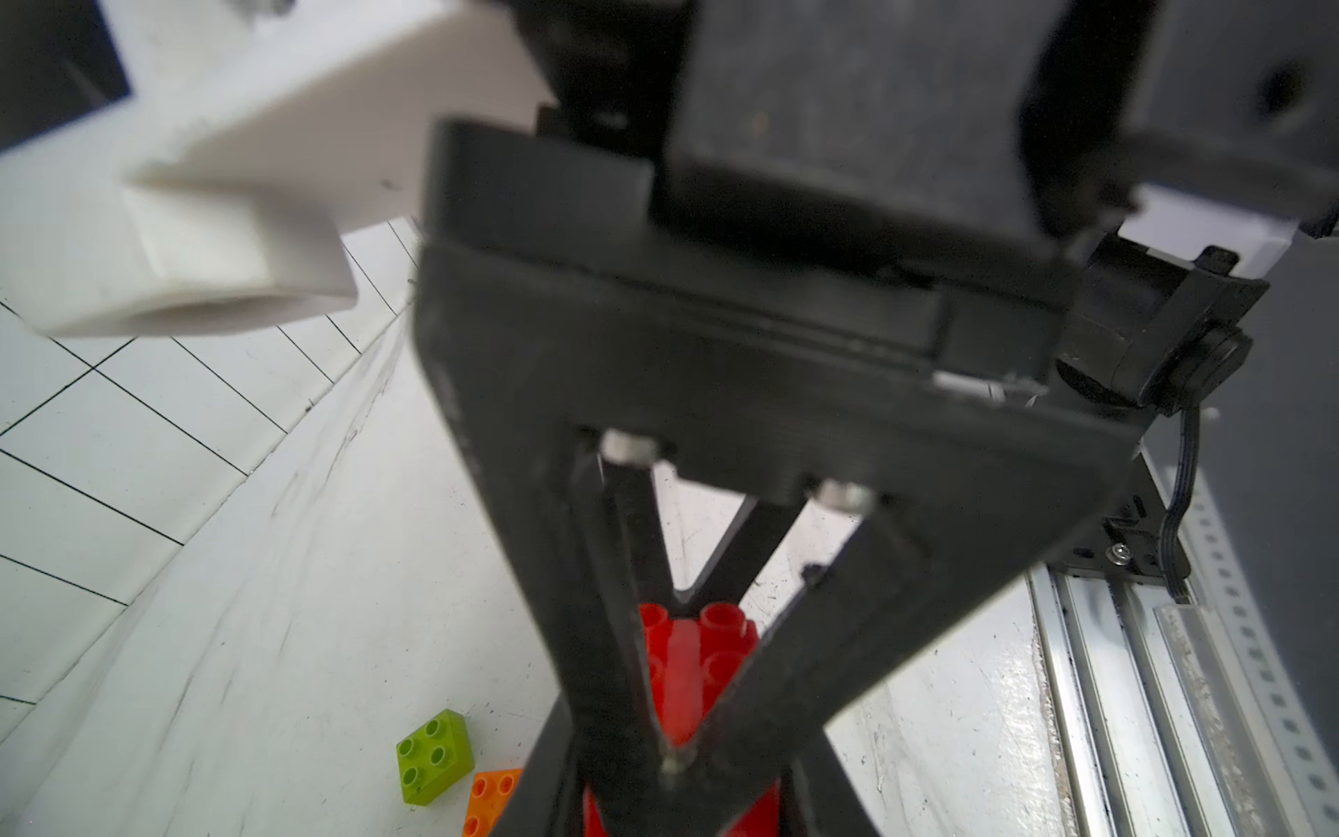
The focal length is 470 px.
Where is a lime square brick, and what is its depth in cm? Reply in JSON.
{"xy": [434, 754], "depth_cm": 26.5}
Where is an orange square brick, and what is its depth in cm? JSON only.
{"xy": [490, 792], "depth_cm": 25.3}
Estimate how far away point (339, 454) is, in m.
0.456
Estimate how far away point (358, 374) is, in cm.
53.3
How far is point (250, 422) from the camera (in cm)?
51.0
